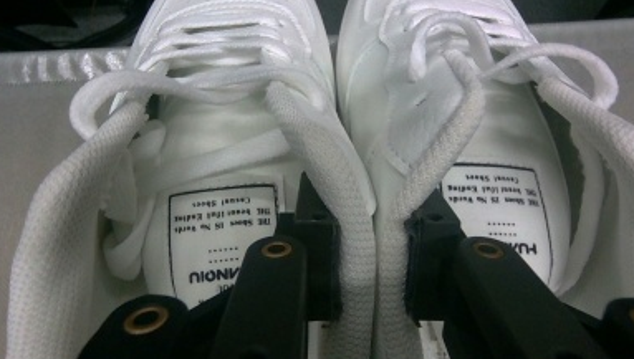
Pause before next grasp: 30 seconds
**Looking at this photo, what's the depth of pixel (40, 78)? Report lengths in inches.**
9.2

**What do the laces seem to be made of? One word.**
Fabric

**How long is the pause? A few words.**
30 seconds

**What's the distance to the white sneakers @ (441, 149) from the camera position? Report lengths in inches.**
3.5

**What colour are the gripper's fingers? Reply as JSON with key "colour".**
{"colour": "black"}

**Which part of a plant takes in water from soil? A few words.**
The roots

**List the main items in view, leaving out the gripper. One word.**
Shoes

